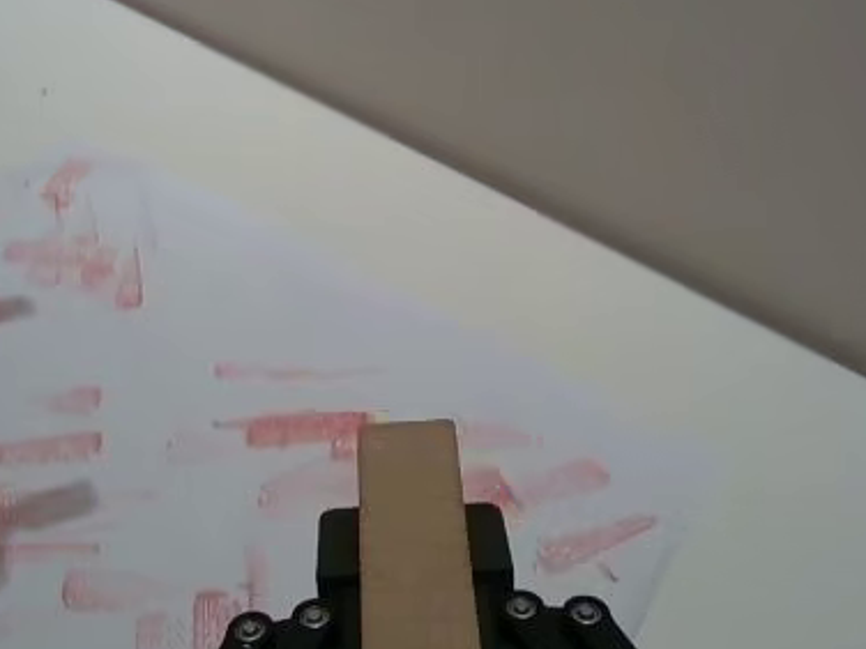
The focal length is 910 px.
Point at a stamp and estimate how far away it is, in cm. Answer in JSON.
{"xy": [413, 544], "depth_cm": 14.7}
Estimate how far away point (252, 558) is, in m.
0.26
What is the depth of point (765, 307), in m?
0.38
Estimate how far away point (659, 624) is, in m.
0.27
